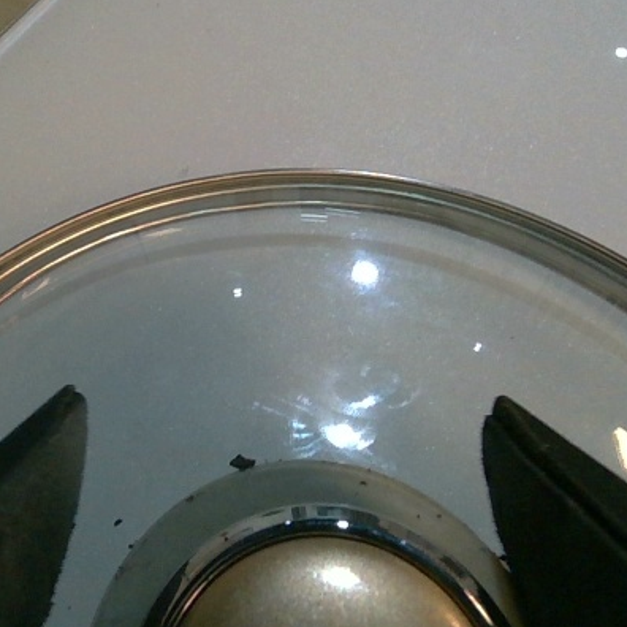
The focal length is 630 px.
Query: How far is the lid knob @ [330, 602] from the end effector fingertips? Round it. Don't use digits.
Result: four centimetres
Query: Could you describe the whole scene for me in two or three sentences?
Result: A round, see-through lid with a shiny metal rim rests on a pale, glossy surface, with a gold-toned knob at the bottom of the view. Two dark gripper fingers reach in from either side of the knob. Bright light reflections and a few dark specks show on the lid.
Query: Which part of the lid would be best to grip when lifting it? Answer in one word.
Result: Knob
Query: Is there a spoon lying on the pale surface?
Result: No, there isn't.
